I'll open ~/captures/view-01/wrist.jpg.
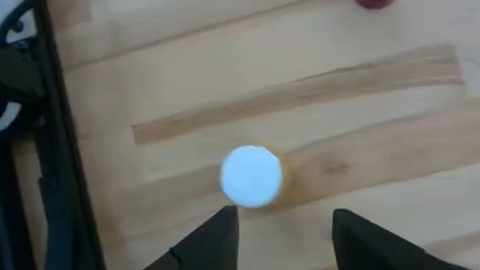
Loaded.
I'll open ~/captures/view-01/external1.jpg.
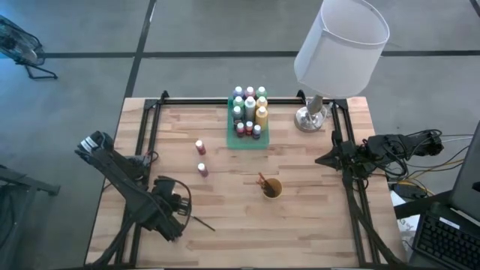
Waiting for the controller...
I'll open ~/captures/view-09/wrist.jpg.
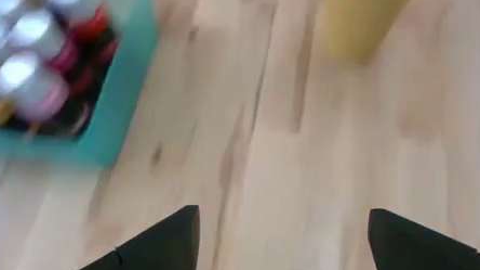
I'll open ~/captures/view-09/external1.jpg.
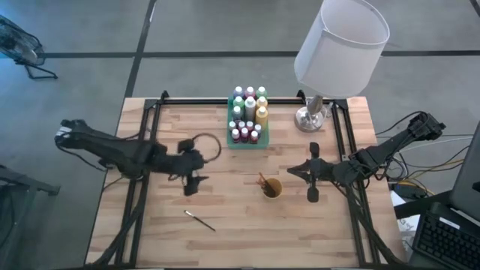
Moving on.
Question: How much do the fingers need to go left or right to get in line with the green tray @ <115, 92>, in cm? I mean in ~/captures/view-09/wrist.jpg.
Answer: 12.8 centimeters to the left.

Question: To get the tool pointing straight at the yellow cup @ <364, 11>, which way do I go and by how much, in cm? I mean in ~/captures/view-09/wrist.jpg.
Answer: 7.8 centimeters to the right, then 7.2 centimeters up.

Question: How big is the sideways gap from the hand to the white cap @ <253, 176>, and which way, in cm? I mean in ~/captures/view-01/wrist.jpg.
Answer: 1.0 centimeters to the left.

